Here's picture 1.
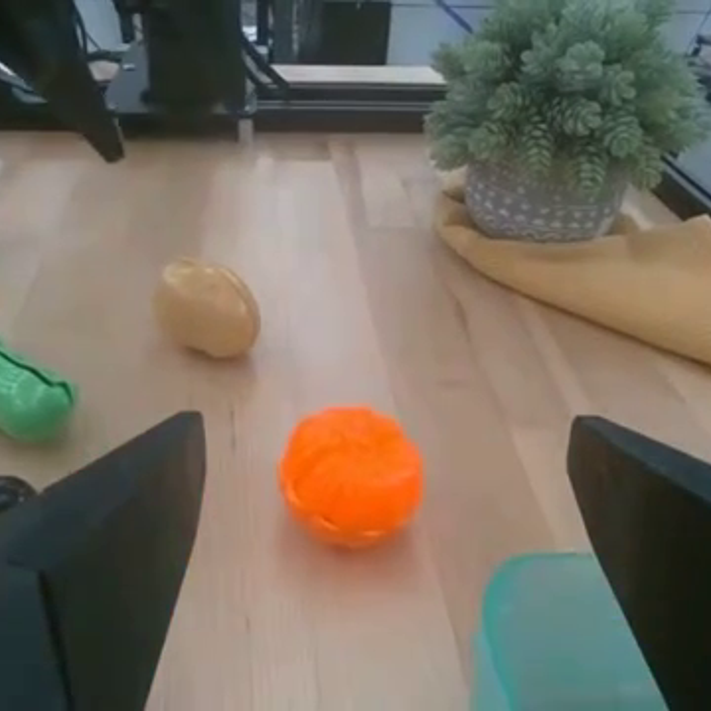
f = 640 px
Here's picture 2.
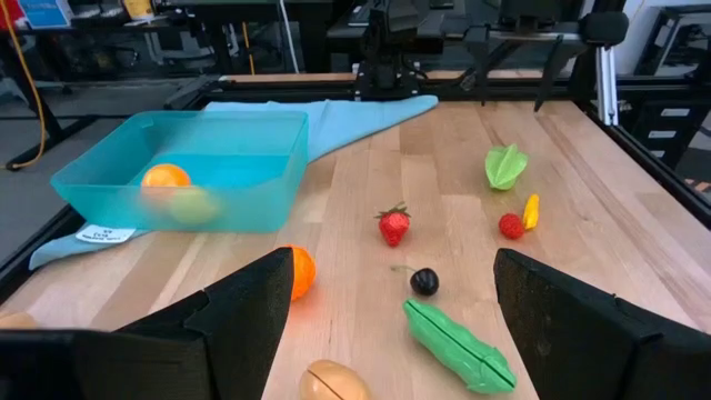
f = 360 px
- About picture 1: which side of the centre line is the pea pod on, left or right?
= left
